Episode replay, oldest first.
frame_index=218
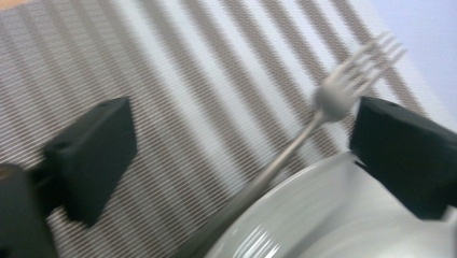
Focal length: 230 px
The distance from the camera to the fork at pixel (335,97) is 13.7 cm.
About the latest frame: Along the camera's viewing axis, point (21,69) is 12.1 cm out.
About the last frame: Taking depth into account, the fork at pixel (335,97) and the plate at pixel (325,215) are 7.1 cm apart.
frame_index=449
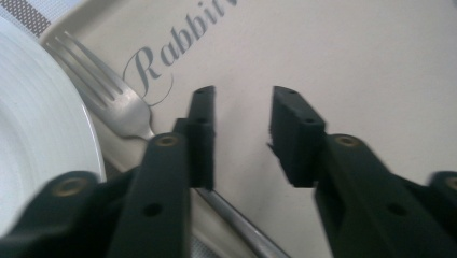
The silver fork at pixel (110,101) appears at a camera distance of 12.9 cm.
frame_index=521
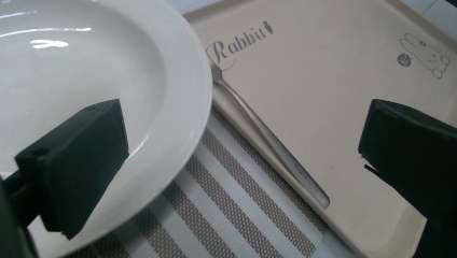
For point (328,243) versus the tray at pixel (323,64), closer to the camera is point (328,243).
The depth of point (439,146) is 6.2 cm.
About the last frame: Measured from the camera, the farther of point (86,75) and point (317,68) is point (317,68).
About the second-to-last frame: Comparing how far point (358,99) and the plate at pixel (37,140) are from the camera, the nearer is the plate at pixel (37,140).
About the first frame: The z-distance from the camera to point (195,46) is 13.6 cm.
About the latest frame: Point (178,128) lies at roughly 14.0 cm from the camera.
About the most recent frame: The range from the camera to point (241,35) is 24.0 cm.
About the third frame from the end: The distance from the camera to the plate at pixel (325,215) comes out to 9.9 cm.
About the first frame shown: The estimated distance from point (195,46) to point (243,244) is 10.6 cm.
